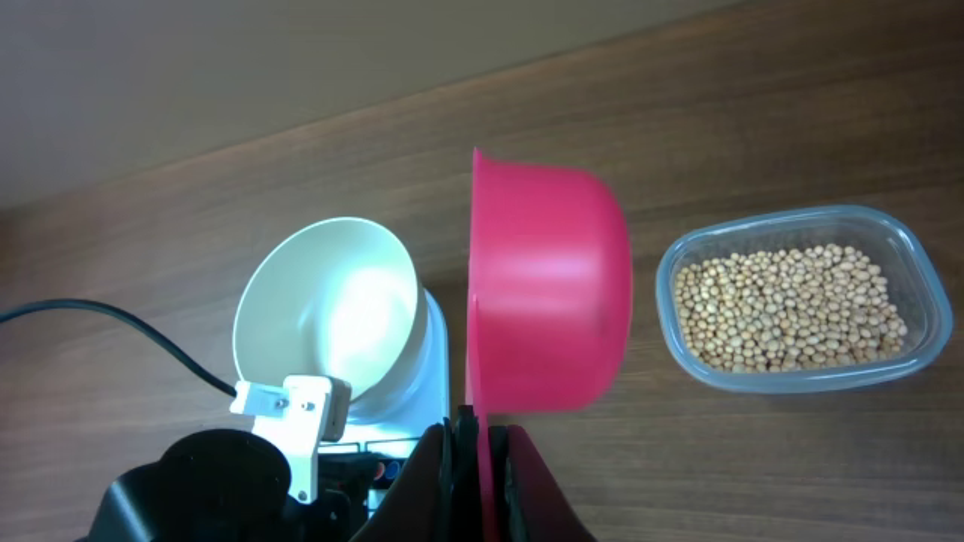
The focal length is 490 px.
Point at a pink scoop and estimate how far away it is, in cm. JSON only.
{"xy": [547, 306], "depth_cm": 11.4}
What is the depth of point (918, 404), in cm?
33.3
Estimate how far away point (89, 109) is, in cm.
60.6
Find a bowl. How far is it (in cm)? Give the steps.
Location: (859, 226)
Opposite edges: (790, 210), (816, 391)
Size in pixels = sqrt((816 - 790)^2 + (391 - 210)^2) = 183 px
Physical size ≈ 12.3 cm
Distance from the camera = focal length * physical size / size in pixels = 490 * 12.3 / 183 = 32.9 cm
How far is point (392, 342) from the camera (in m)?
0.43
